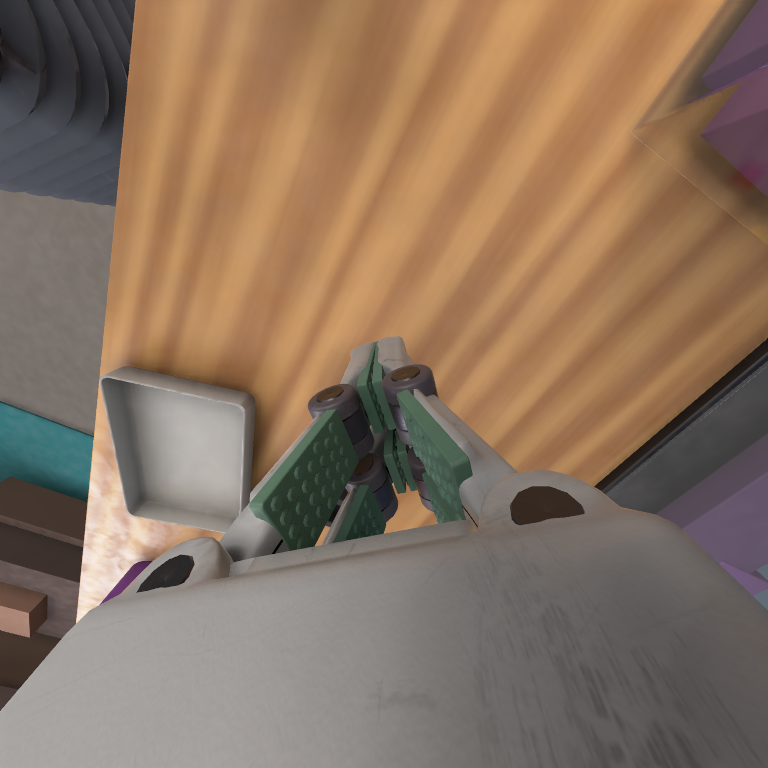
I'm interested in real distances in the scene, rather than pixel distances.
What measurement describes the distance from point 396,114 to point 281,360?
0.723ft

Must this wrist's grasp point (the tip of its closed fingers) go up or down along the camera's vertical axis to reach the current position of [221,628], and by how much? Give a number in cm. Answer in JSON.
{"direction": "down", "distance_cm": 2.0}

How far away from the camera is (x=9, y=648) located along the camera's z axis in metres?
1.49

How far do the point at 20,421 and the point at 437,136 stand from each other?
7.325 feet

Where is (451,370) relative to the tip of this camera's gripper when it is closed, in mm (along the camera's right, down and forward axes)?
(65, -22, 159)

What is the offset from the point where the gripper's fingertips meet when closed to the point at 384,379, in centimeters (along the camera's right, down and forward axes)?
(-0.3, -1.0, -4.1)

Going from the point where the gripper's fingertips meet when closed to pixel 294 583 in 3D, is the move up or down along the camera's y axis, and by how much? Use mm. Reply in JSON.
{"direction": "down", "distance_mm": 16}

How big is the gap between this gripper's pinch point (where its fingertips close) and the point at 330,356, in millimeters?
170

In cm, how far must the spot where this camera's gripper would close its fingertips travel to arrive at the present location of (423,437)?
6.6

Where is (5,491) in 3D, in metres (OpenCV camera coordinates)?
(-1.919, 0.545, 1.443)

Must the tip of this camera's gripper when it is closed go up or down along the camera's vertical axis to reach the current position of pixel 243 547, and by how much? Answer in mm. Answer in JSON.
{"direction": "down", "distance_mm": 22}

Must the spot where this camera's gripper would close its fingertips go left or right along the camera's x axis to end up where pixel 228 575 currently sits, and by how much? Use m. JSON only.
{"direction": "left", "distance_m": 0.028}

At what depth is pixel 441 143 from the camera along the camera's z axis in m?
0.21

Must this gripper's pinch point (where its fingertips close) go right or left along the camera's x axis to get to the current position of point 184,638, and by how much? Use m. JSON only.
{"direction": "left", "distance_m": 0.026}

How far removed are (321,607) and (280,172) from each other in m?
0.28

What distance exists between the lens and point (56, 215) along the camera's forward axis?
3.375 ft

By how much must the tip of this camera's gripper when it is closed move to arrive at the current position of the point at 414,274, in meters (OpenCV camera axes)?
(0.024, -0.105, 0.121)

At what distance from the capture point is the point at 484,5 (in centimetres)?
18.0

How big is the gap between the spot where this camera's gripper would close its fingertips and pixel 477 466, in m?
0.08

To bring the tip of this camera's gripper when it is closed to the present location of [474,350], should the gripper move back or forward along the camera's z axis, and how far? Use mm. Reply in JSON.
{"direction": "forward", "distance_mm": 149}
